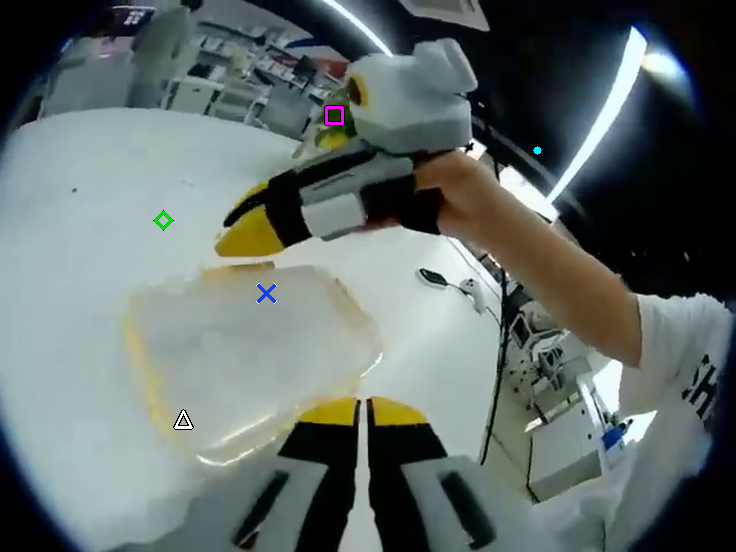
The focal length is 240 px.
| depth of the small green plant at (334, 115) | 448 millimeters. |
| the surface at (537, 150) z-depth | 3038 millimeters. |
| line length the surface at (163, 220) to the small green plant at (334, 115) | 419 millimeters. |
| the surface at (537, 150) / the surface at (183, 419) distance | 5092 millimeters. |
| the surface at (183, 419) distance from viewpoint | 119 millimeters. |
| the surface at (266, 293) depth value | 263 millimeters. |
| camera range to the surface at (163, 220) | 222 millimeters. |
